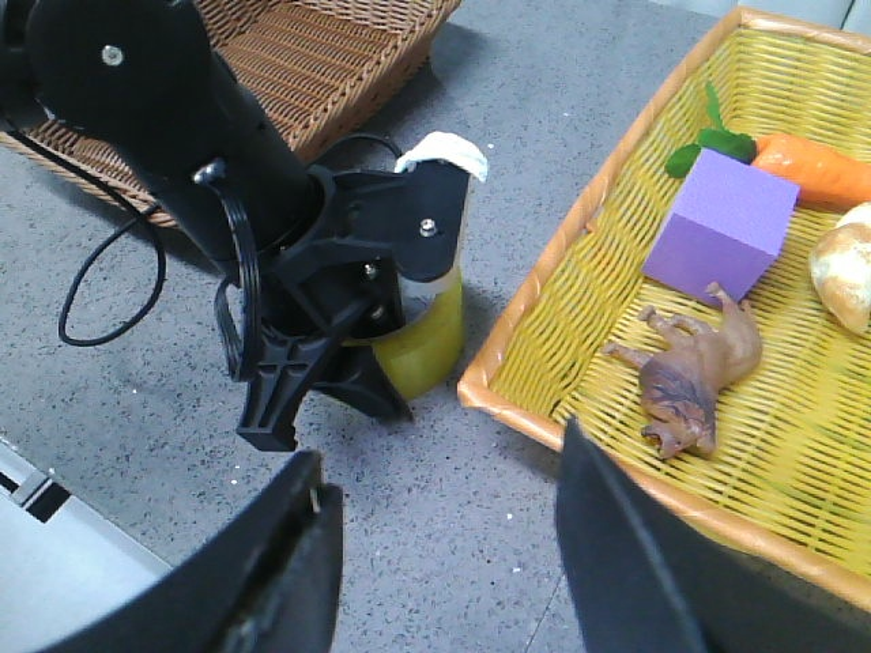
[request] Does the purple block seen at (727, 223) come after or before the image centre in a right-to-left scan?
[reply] before
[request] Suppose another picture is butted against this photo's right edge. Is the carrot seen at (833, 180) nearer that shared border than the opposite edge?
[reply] yes
